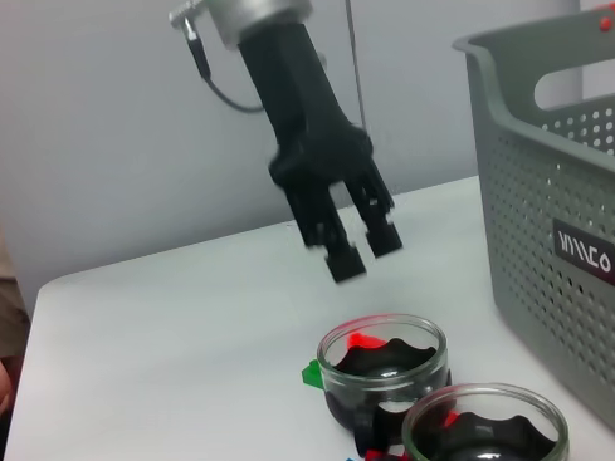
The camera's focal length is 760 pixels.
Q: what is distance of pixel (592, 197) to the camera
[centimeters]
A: 37.2 cm
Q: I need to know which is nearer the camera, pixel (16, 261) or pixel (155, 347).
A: Pixel (155, 347)
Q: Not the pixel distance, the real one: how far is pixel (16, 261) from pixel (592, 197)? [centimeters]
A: 60.4 cm
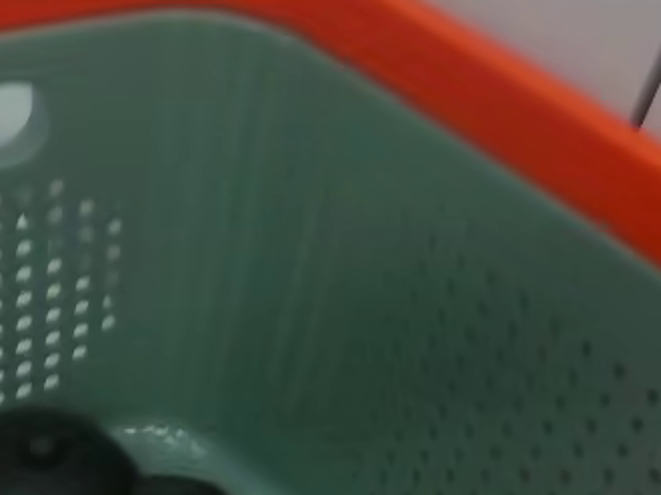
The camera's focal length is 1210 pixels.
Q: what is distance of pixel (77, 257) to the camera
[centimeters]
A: 36.1 cm
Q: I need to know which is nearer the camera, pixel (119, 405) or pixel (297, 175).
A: Pixel (297, 175)
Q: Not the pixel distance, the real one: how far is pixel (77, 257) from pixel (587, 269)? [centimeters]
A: 15.4 cm
